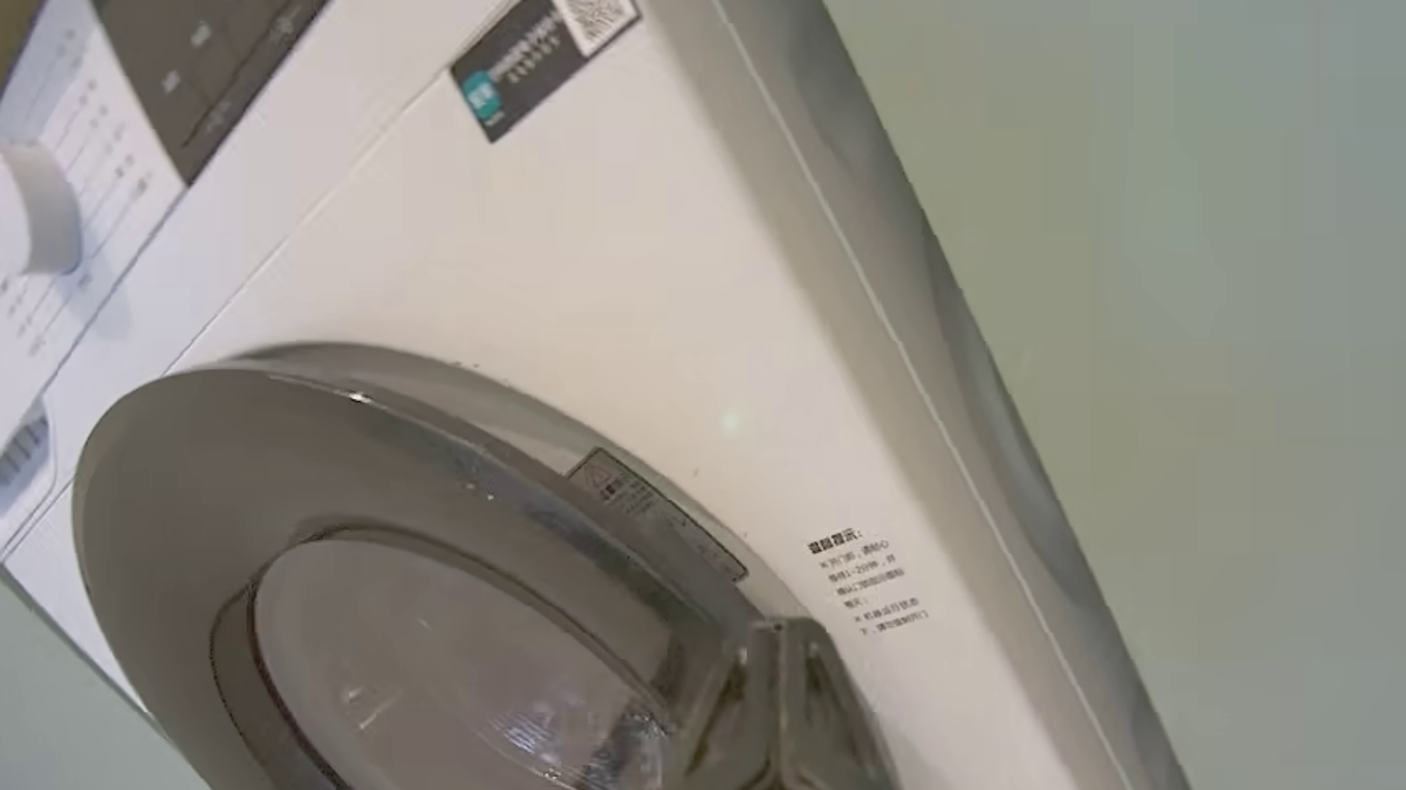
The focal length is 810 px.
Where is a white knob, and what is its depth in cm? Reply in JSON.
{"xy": [22, 206], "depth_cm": 32.2}
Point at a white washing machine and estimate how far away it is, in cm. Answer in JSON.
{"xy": [542, 297], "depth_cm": 27.9}
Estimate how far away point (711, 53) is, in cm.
22.3
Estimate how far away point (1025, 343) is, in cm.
25.0
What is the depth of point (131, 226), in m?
0.331
